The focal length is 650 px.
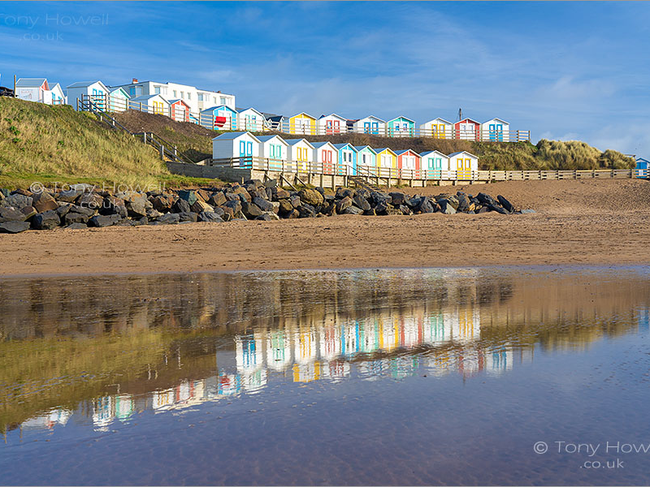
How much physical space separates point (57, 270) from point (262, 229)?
9534mm

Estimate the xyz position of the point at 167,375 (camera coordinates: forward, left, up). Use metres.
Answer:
(5.31, 1.29, -1.08)

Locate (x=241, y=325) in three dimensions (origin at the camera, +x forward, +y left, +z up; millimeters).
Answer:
(7573, 975, -965)

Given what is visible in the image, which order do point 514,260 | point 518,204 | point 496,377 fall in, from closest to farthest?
1. point 496,377
2. point 514,260
3. point 518,204

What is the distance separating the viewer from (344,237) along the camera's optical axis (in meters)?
20.5

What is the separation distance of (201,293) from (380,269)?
4.77 meters

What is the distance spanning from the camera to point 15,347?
655cm

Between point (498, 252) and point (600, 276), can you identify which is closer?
point (600, 276)

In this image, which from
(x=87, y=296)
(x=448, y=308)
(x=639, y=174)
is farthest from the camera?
(x=639, y=174)

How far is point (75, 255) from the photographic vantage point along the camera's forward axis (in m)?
17.5

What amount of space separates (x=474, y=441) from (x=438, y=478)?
53 cm

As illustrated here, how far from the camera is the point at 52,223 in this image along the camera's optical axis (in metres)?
24.2

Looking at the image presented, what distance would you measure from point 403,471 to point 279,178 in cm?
4494

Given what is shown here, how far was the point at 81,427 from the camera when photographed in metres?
4.07

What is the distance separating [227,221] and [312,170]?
27987 millimetres

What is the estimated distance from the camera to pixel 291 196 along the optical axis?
3305 centimetres

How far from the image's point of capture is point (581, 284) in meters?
10.6

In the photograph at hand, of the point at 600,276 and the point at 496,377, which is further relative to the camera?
the point at 600,276

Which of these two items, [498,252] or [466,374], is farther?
[498,252]

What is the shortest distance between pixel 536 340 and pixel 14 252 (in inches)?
642

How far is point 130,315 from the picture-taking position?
27.9 feet

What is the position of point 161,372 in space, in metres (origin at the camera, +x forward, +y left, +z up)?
(5.43, 1.38, -1.08)

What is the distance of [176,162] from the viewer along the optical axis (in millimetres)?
49420
